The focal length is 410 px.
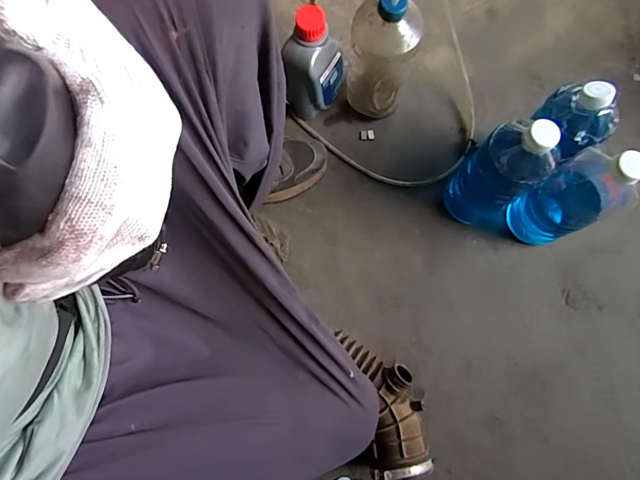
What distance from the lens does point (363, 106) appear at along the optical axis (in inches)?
29.92

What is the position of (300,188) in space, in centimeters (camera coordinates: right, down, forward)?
(-3.5, -9.5, 75.3)

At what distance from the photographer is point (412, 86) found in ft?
2.684

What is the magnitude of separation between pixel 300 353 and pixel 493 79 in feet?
2.318

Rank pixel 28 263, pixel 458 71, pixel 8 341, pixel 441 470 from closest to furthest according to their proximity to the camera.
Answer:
pixel 28 263 → pixel 8 341 → pixel 441 470 → pixel 458 71

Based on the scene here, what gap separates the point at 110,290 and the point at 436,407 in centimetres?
53.7

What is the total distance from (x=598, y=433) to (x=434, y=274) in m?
0.381

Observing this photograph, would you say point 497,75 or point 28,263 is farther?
point 497,75

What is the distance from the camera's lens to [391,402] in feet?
1.988

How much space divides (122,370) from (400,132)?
62.1cm

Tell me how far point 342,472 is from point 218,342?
37.0cm

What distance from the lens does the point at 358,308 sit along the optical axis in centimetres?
72.9

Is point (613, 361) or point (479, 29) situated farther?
point (479, 29)

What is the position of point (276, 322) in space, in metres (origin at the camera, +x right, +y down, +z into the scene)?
(-0.046, 0.088, 0.439)

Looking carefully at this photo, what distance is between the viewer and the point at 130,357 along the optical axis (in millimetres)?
404

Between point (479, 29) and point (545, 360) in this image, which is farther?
point (479, 29)

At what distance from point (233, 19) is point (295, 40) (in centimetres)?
37.1

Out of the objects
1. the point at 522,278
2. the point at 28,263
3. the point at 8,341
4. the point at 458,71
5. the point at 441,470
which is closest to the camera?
the point at 28,263

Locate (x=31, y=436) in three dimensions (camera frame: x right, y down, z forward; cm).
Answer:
(-24.1, 16.4, 34.5)

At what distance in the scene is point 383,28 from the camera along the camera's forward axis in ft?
1.928

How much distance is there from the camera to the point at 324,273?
2.458 ft

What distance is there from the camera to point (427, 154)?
78.0 centimetres

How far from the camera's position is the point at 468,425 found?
26.93 inches
